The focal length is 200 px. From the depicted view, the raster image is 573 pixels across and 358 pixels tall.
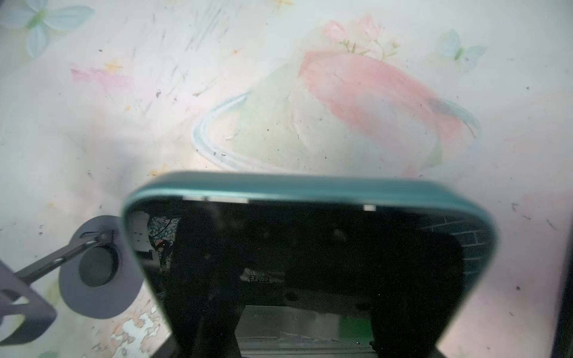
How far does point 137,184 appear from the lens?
200 millimetres

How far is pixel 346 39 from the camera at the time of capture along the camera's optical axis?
21.6 centimetres

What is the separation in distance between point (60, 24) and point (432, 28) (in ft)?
1.39

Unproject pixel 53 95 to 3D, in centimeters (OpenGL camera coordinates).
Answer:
(-26.3, 9.5, -22.3)

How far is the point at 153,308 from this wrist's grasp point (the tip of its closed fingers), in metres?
0.16

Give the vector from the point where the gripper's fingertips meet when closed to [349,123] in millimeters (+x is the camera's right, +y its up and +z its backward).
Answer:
(58, 110, -105)

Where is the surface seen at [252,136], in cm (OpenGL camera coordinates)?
(-3.8, 4.7, -20.2)

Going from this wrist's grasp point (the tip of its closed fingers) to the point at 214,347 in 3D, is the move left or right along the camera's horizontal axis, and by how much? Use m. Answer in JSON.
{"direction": "left", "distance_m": 0.025}

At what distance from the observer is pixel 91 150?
0.21 meters

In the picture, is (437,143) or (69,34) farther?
(69,34)

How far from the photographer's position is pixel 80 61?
229mm

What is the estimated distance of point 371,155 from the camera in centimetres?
19.3

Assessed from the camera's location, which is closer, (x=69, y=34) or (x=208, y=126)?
(x=208, y=126)

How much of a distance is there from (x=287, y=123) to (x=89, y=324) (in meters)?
0.25

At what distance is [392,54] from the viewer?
210 mm

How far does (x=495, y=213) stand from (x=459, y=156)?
0.06m

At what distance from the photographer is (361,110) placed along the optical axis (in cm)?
20.1

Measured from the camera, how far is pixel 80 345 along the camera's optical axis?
176 mm

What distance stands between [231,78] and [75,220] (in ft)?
0.67

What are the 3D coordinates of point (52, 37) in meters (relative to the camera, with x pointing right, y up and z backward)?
(-0.279, 0.164, -0.237)

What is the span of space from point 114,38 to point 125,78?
53 millimetres

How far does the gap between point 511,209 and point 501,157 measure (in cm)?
4.5

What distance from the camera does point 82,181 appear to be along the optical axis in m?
0.20

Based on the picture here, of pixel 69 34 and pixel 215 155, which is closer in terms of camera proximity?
pixel 215 155

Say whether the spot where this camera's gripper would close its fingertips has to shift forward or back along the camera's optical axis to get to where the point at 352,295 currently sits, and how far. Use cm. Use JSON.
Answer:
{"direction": "back", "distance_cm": 4.3}
